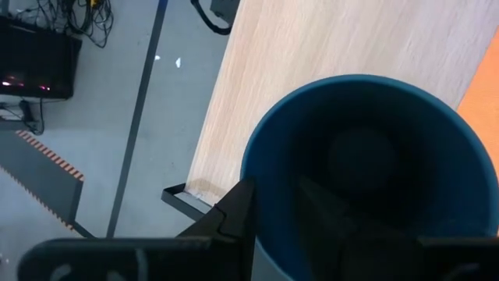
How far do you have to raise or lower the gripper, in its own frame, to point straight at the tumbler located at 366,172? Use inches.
The gripper should go 0.9 in down.
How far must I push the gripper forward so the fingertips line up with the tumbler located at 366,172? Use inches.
About 2.4 in, forward only.
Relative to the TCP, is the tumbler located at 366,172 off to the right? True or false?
True
